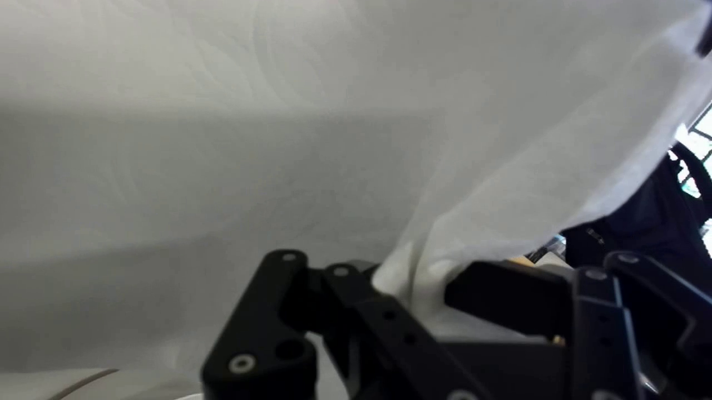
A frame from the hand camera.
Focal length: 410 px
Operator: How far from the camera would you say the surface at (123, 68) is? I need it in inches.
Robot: 6.3 inches
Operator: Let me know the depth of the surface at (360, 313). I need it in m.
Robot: 0.095 metres
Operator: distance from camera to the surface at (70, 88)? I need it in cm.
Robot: 15.4 centimetres
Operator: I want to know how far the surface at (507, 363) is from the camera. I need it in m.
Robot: 0.090 metres
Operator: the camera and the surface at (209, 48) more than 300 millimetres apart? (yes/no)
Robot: no
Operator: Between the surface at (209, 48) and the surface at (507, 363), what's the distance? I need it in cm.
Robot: 16.1 centimetres
